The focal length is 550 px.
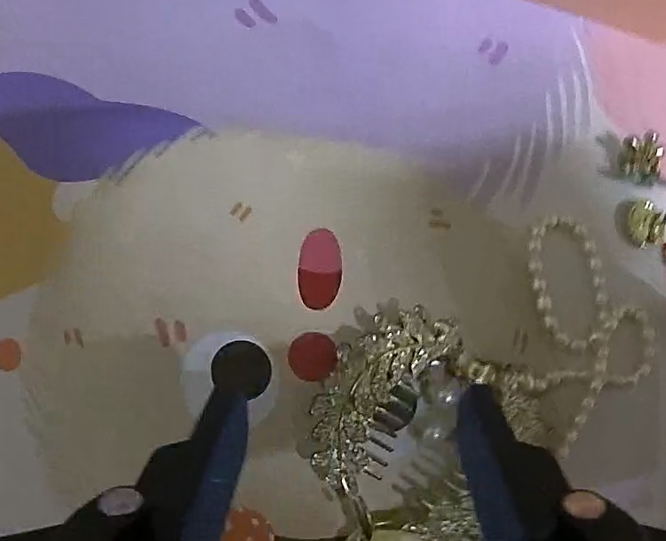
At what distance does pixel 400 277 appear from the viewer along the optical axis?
0.172 m

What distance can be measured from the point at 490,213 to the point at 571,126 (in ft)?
0.182

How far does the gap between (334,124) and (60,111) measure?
0.098 meters

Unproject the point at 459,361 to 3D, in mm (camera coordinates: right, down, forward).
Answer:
(40, 29, 167)

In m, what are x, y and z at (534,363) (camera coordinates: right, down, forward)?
(0.066, 0.031, 0.170)

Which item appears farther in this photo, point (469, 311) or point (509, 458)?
point (469, 311)

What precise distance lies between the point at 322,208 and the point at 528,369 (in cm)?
8.6

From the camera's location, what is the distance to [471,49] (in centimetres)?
19.7

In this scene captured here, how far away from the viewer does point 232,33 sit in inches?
7.35

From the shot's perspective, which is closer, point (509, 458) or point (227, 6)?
point (509, 458)

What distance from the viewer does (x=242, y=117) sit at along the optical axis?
17.9 cm

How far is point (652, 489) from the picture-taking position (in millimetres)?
164

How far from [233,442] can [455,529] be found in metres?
0.087

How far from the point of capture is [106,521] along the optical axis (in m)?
0.074

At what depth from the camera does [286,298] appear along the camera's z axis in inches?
6.55

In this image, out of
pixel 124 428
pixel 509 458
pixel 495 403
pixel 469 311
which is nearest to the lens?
pixel 509 458

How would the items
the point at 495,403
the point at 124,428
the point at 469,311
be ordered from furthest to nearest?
the point at 469,311 → the point at 124,428 → the point at 495,403

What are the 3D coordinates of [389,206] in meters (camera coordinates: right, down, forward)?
(0.018, -0.021, 0.177)

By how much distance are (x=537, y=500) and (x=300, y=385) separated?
0.093 meters

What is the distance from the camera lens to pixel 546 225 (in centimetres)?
18.1

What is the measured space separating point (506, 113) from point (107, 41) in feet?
0.502

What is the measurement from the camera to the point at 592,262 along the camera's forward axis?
0.593 ft
